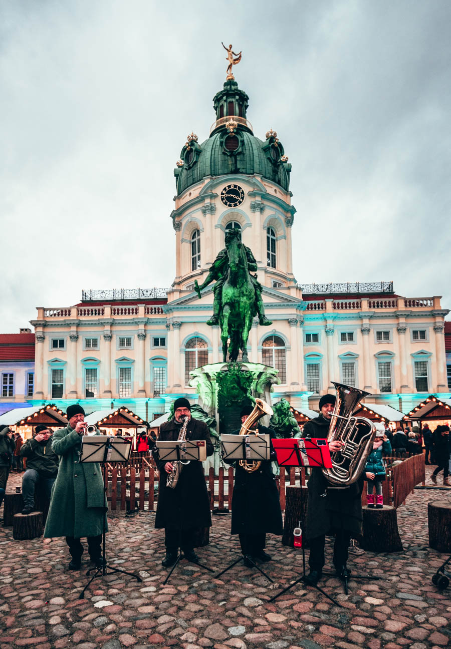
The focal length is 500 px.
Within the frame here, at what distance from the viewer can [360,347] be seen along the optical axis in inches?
1583

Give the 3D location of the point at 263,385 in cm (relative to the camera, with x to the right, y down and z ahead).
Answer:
(98, 155, 1264)

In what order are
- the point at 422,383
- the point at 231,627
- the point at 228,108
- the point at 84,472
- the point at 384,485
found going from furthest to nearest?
the point at 228,108
the point at 422,383
the point at 384,485
the point at 84,472
the point at 231,627

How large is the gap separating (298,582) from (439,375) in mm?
37584

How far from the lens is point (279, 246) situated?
44375mm

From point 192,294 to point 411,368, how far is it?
60.5ft

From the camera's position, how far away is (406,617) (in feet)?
15.1

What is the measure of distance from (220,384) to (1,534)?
5694 mm

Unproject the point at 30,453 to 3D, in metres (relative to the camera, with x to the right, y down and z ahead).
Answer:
(-3.57, 2.38, 9.10)

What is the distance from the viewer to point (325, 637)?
423 centimetres

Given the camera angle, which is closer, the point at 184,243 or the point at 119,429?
the point at 119,429

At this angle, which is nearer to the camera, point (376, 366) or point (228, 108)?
point (376, 366)

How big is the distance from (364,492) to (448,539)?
1789 mm

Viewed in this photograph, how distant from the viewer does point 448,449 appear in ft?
45.0

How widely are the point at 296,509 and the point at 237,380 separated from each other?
5335 mm

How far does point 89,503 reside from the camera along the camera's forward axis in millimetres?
6035

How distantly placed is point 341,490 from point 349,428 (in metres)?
0.72

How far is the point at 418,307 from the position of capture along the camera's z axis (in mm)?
40906

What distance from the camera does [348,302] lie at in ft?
136

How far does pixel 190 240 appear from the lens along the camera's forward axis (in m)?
44.7

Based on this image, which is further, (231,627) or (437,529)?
(437,529)

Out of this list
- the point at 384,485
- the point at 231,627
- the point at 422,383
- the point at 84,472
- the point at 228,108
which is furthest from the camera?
the point at 228,108

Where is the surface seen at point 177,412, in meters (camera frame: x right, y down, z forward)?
(-0.63, 1.14, 6.45)
